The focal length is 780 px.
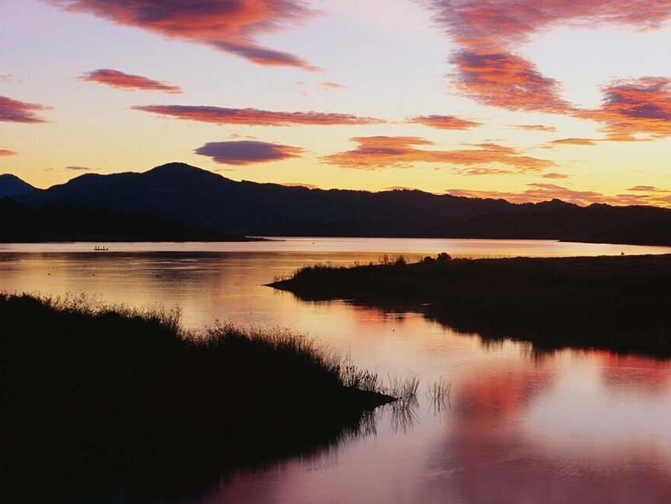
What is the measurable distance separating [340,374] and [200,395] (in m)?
6.29

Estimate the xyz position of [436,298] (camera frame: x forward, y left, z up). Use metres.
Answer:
(58.95, -7.69, -3.54)

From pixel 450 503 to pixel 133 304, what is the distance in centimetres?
3885

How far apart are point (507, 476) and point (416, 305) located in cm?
3950

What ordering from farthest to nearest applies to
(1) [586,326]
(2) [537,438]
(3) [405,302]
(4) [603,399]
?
(3) [405,302] > (1) [586,326] > (4) [603,399] > (2) [537,438]

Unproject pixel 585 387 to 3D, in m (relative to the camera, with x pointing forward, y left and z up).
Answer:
(27.56, -8.82, -4.78)

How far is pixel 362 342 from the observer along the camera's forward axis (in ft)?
123

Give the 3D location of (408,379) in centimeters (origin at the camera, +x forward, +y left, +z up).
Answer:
(2818, -263, -461)

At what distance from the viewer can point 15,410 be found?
16.9 meters

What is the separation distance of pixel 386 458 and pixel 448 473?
1.69 meters

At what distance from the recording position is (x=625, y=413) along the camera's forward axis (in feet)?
77.4

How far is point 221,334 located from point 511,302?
27.4m

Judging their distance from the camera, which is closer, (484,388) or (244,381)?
(244,381)

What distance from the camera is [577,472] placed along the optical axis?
17.5 metres

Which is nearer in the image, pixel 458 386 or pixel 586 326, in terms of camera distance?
pixel 458 386

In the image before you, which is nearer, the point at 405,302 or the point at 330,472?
the point at 330,472

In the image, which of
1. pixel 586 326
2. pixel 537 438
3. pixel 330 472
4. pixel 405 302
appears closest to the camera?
pixel 330 472

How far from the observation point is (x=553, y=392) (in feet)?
87.5

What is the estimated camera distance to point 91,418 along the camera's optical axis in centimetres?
1742

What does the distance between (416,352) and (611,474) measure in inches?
692

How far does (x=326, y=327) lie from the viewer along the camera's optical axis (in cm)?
4328

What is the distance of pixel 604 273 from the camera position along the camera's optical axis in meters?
58.5

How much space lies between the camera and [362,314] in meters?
50.7
